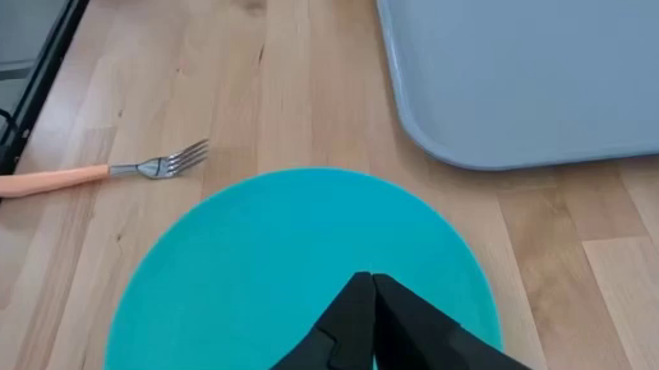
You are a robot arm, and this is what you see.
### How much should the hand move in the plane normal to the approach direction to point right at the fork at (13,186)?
Left 28.8 centimeters, down 3.7 centimeters.

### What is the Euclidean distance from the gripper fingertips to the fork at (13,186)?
38.3 centimeters.

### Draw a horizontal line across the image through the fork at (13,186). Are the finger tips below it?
Yes.

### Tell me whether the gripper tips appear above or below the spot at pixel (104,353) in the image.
Above.

